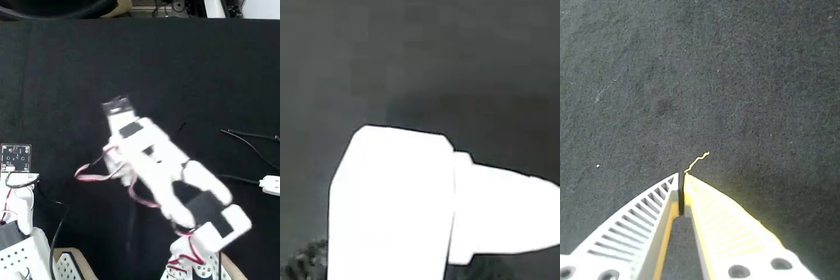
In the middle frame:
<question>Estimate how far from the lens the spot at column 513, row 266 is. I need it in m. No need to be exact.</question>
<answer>~0.13 metres</answer>
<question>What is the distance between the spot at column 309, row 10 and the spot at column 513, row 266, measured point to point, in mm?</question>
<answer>~79 millimetres</answer>
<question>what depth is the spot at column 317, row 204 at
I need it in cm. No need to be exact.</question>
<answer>~13 centimetres</answer>
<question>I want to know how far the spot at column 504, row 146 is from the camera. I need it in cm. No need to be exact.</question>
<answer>~12 centimetres</answer>
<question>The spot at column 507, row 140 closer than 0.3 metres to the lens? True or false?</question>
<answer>True</answer>
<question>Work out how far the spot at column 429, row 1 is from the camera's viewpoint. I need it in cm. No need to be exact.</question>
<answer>~11 centimetres</answer>
